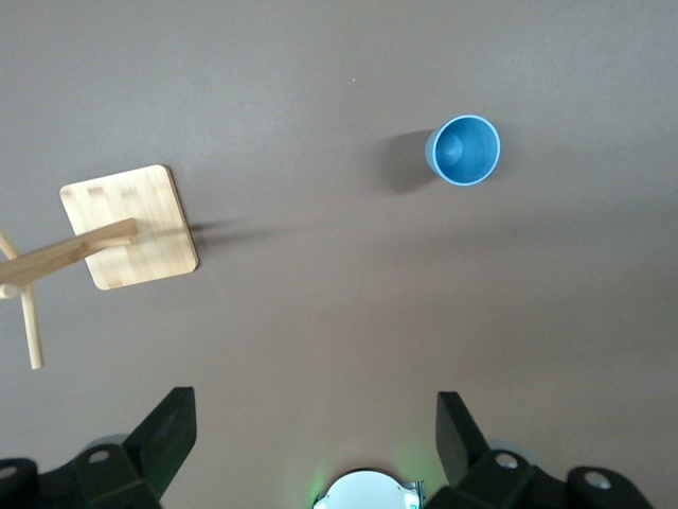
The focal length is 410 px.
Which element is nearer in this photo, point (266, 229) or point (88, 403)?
point (266, 229)

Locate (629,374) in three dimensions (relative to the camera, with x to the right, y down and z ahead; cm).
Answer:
(47.6, 19.2, 67.4)

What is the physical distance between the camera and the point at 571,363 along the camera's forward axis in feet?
2.192

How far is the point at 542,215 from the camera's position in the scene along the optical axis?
1.974 feet

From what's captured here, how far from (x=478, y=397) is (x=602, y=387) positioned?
0.682 feet

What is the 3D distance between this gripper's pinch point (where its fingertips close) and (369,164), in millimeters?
463

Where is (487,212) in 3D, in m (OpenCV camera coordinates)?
(0.213, -0.068, 0.601)

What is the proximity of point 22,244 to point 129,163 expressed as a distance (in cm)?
21.3

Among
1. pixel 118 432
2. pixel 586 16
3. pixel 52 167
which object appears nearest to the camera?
pixel 586 16

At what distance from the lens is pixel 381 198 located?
23.42 inches

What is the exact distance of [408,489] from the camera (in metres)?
0.729

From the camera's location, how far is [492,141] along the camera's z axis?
1.572ft

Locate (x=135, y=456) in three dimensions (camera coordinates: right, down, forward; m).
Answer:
(-0.058, 0.055, 0.113)

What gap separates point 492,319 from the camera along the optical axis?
0.647m

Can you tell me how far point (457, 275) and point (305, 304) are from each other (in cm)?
23.7

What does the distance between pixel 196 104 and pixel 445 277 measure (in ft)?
1.427

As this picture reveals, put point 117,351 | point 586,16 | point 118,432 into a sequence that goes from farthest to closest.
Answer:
point 118,432 → point 117,351 → point 586,16

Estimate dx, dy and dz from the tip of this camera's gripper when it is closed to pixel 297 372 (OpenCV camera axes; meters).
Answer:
(-0.064, 0.124, 0.507)

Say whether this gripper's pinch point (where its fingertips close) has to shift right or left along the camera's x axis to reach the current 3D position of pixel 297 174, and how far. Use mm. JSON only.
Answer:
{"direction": "left", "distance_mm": 54}

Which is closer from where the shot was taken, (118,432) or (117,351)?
(117,351)

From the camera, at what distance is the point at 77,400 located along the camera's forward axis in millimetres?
685

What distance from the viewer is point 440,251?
0.617m

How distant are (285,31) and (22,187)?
0.437 metres

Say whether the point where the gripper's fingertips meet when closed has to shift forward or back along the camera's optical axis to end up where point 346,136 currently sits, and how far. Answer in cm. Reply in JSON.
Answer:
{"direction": "forward", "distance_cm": 40.7}

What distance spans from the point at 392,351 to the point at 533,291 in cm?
23.9

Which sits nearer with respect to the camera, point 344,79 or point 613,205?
point 344,79

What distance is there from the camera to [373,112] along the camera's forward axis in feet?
1.846
